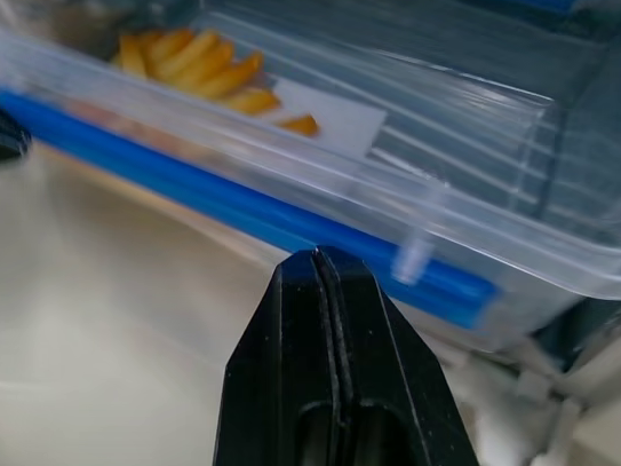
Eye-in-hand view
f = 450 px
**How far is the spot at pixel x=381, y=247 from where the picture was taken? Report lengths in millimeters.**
Its depth is about 96 mm.

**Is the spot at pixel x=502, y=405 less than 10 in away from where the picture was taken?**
yes

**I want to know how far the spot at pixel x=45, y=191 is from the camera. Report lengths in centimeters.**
The camera is 20.9 cm from the spot at pixel x=45, y=191.

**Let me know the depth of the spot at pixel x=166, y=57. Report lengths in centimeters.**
Close to 20.4 cm.

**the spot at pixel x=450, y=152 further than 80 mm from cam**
yes

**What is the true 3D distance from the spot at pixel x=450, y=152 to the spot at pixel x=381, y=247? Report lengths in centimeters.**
Straight line: 11.2 cm.

